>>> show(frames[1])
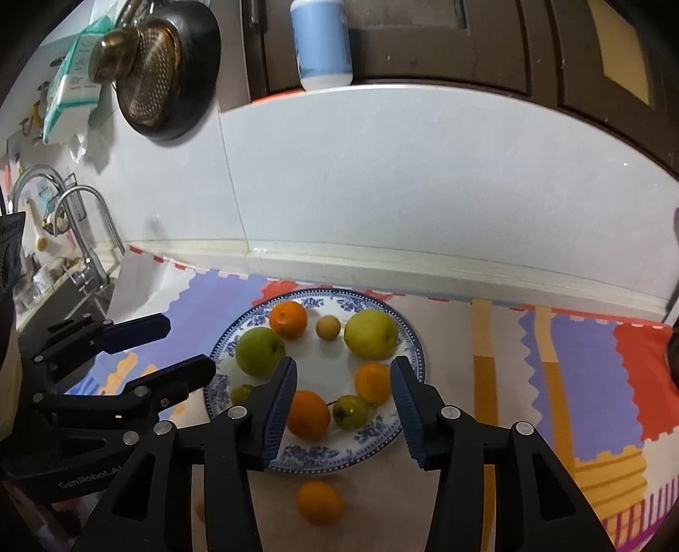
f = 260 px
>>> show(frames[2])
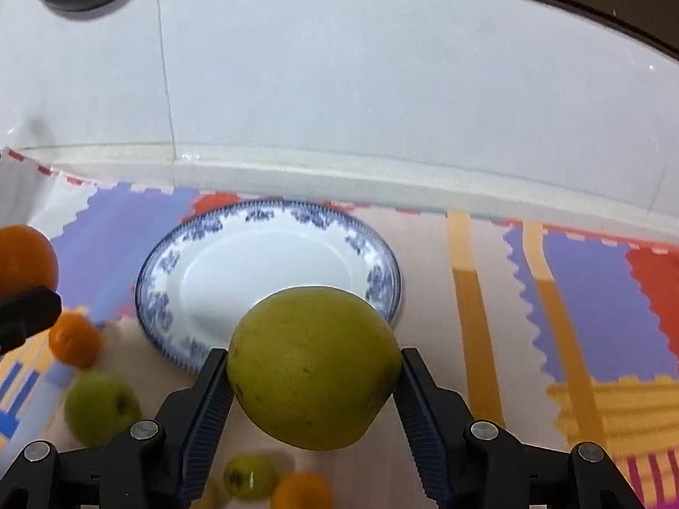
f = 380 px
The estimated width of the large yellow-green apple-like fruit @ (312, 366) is 1.8 in.
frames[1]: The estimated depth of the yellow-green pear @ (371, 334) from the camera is 8.8 in.
